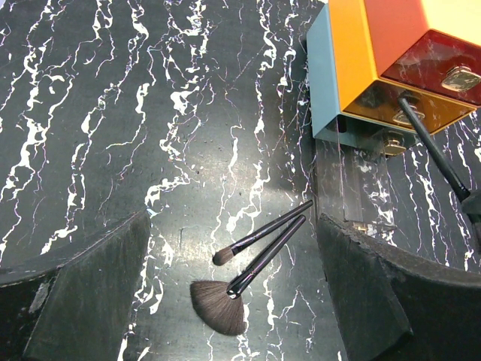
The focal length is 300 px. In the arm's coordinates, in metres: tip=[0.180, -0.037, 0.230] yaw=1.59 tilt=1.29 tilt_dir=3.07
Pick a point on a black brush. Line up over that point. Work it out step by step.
Black brush: at (218, 304)
Going straight down, the gripper lands at: (177, 269)
Offset right in the picture ≈ 0.047 m
Offset up in the picture ≈ -0.038 m
Picture right, in the arm's axes = (cos(yaw), sin(yaw)) = (cos(1.59), sin(1.59)) = (-0.019, 1.000)
Picture up, in the arm's axes = (-sin(yaw), cos(yaw)) = (-1.000, -0.019)
Move = offset right * picture right + offset up * picture up = 0.047 * (-0.019, 1.000) + (-0.038) * (-1.000, -0.019) = (0.037, 0.048) m
Target = tip + move = (0.180, -0.037) + (0.037, 0.048) = (0.217, 0.011) m
Length of the move = sqrt(0.037^2 + 0.048^2) = 0.061 m
Lined up before moving (within 0.02 m)? 0.061 >= 0.02, so no
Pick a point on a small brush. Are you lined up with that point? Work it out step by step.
Small brush: at (461, 192)
Going straight down, the gripper lands at: (177, 269)
Offset right in the picture ≈ 0.250 m
Offset up in the picture ≈ 0.064 m
Picture right, in the arm's axes = (cos(yaw), sin(yaw)) = (cos(1.59), sin(1.59)) = (-0.019, 1.000)
Picture up, in the arm's axes = (-sin(yaw), cos(yaw)) = (-1.000, -0.019)
Move = offset right * picture right + offset up * picture up = 0.250 * (-0.019, 1.000) + 0.064 * (-1.000, -0.019) = (-0.069, 0.249) m
Target = tip + move = (0.180, -0.037) + (-0.069, 0.249) = (0.111, 0.212) m
Length of the move = sqrt((-0.069)^2 + 0.249^2) = 0.258 m
Lined up (within 0.02 m)? 0.258 >= 0.02, so no
